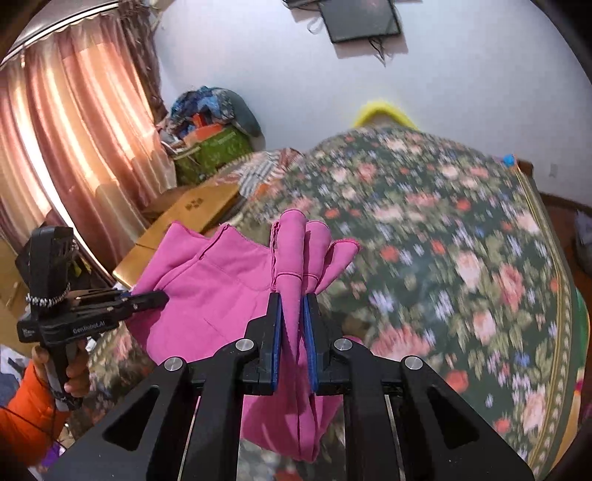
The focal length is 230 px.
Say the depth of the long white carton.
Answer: I can't answer that: there isn't a long white carton in the photo.
How far away does point (254, 104) sit from the point where this was shot?
Answer: ~142.9 centimeters.
What's the camera depth reading for point (445, 224)?
Answer: ~26.0 centimeters.
